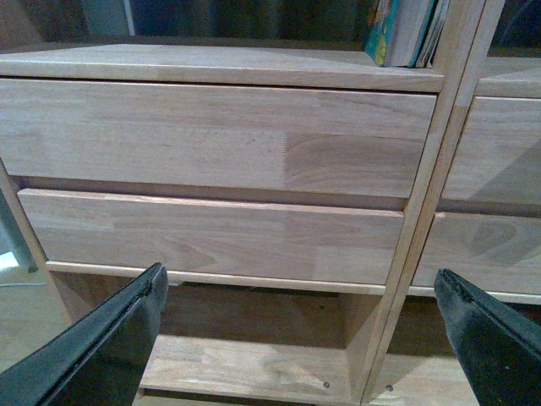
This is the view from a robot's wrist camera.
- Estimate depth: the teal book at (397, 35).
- 37.0 cm
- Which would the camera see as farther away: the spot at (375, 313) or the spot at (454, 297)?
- the spot at (375, 313)
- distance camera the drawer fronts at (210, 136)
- 40.4 cm
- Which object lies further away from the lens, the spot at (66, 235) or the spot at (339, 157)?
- the spot at (66, 235)
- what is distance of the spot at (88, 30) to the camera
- 63.3 cm
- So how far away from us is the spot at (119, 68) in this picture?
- 37.4 cm
